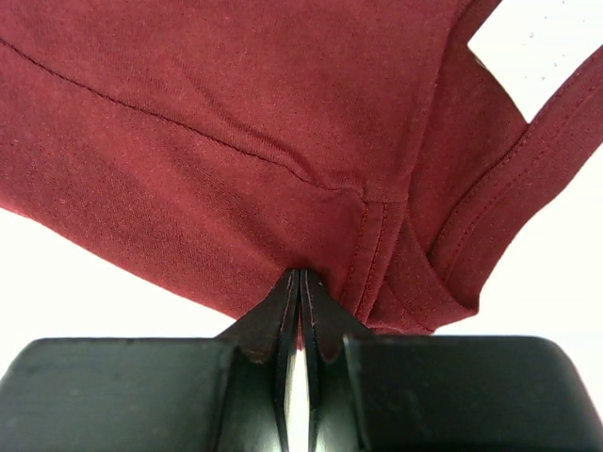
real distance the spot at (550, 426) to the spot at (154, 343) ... 3.4 cm
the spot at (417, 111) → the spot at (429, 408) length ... 9.7 cm
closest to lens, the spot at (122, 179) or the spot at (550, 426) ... The spot at (550, 426)
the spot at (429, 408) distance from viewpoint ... 3.0 cm
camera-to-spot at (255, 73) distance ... 10.6 cm
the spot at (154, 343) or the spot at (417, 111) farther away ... The spot at (417, 111)
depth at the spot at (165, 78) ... 10.8 cm
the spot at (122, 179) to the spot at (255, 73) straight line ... 5.7 cm
